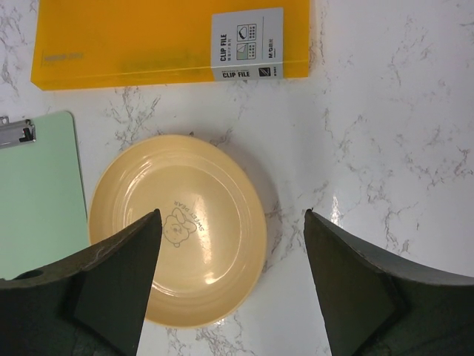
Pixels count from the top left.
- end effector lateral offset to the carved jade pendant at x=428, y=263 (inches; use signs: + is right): not found
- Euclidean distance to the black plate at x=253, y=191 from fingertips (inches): no black plate in view
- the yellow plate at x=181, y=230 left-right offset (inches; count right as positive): -2.2
